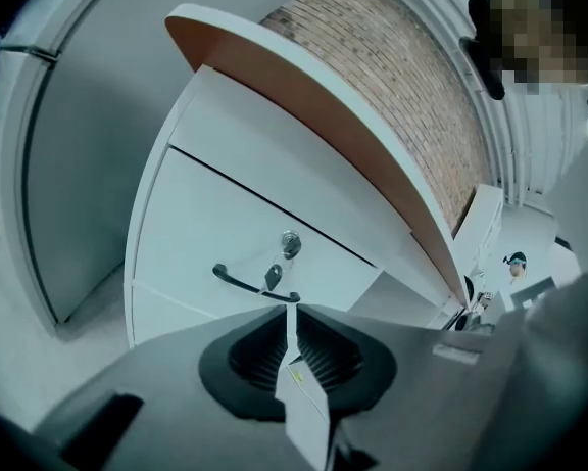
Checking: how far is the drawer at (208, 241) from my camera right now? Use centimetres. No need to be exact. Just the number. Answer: 15
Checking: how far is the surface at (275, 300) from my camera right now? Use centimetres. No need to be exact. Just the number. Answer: 19
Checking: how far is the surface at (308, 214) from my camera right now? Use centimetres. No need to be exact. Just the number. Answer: 16
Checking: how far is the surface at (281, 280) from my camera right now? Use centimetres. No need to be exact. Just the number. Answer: 18
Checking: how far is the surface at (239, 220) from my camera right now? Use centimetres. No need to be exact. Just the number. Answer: 15
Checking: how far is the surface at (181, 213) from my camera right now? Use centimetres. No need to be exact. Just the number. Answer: 13
